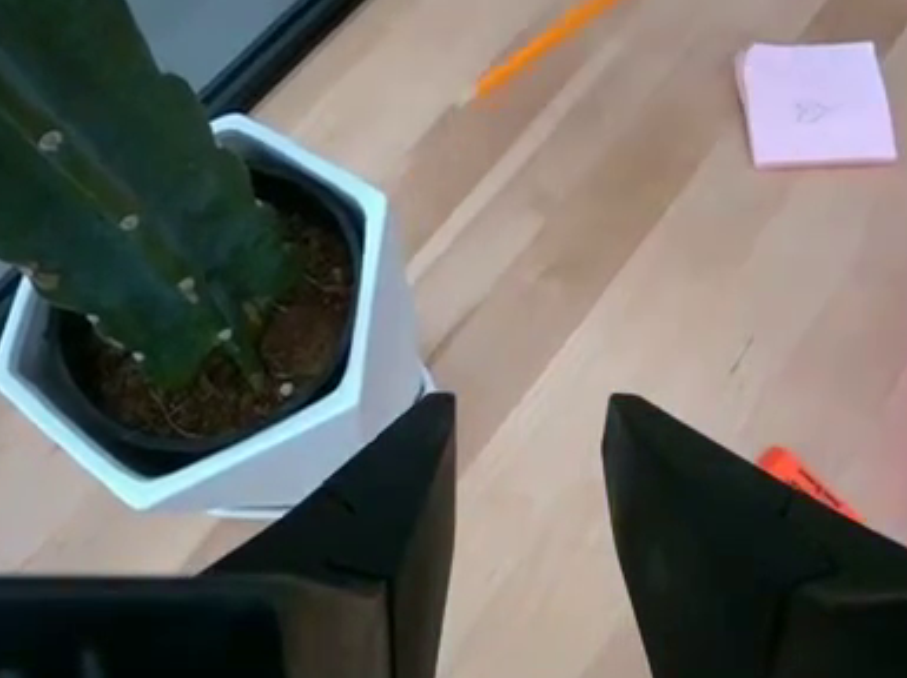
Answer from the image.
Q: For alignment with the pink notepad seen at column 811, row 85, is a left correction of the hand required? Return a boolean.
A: false
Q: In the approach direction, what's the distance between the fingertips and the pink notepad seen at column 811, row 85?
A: 0.353 m
